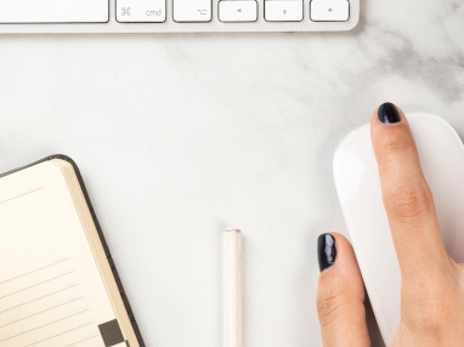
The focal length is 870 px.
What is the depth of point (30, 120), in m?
0.38
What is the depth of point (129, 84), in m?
0.38
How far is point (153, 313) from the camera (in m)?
0.38
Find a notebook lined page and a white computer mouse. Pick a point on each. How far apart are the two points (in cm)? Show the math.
Notebook lined page: at (51, 342), depth ~ 36.5 cm
White computer mouse: at (375, 221), depth ~ 36.1 cm
Offset across the image ~ 14.5 cm
Depth offset = 36.5 - 36.1 = 0.4 cm
Total distance = sqrt(offset across the image**2 + depth offset**2) = sqrt(14.5**2 + 0.4**2) = 14.5 cm
